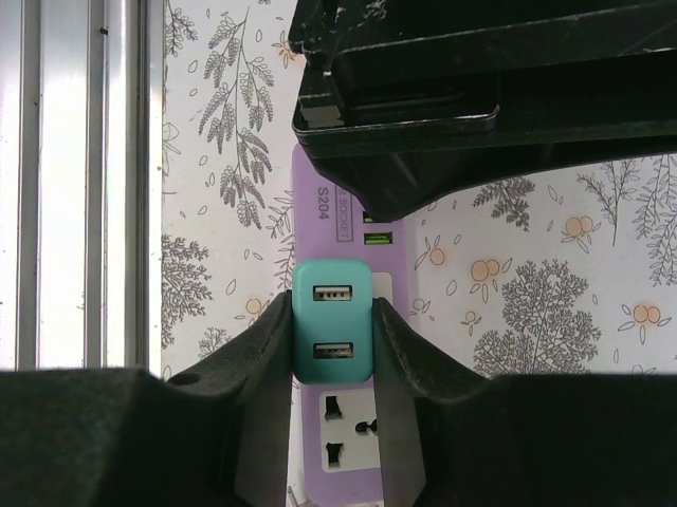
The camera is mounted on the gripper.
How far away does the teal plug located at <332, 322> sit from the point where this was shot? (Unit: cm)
approx. 13.0 centimetres
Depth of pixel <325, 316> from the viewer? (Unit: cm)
approx. 13.0 centimetres
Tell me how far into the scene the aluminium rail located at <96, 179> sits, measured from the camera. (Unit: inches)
approx. 7.9 inches
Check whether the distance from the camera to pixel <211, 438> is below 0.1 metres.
yes
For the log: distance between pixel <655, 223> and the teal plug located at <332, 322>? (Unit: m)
approx. 0.211 metres
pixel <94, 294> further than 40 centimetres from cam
no
